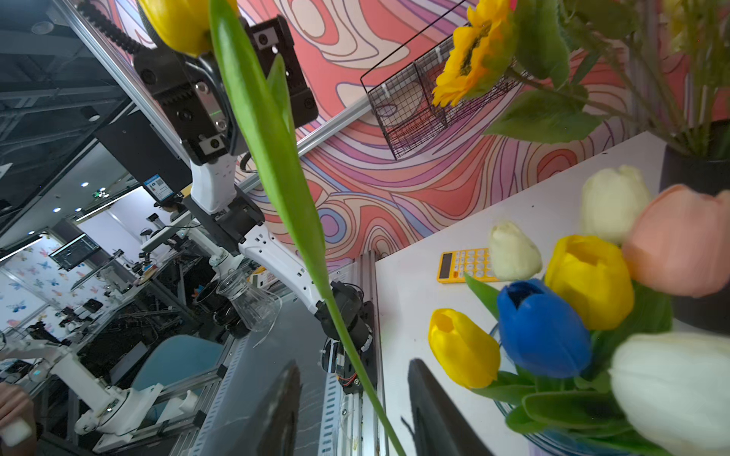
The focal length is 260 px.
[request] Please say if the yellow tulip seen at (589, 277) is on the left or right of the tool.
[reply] right
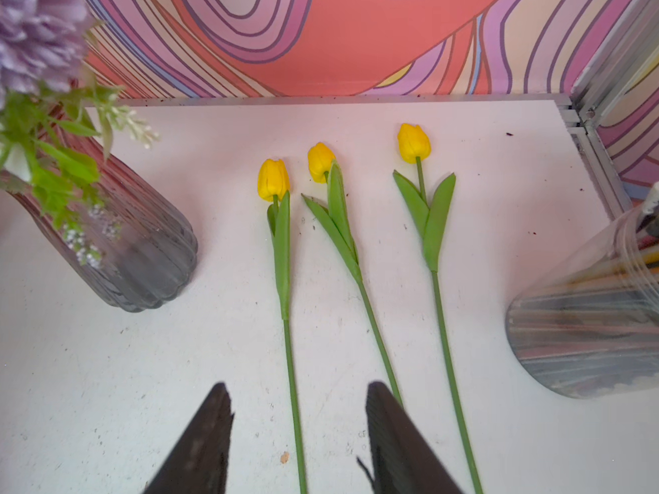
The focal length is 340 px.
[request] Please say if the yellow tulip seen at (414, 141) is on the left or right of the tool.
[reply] right
